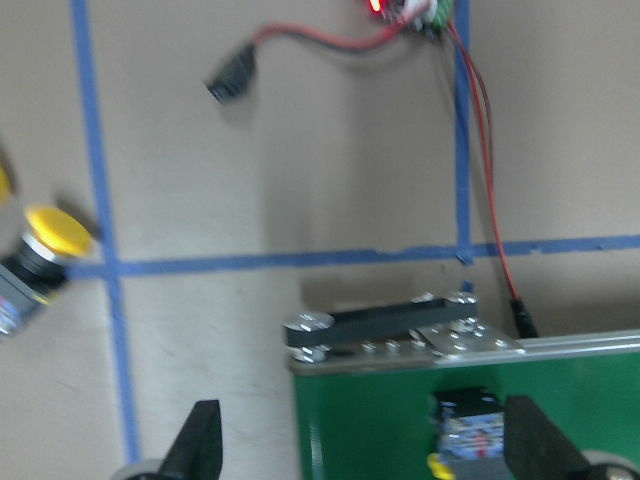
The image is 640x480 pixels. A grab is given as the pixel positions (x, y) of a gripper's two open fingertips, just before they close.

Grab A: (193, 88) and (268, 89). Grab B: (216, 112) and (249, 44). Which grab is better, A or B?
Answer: A

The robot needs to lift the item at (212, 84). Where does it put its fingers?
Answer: [[200, 55], [263, 101]]

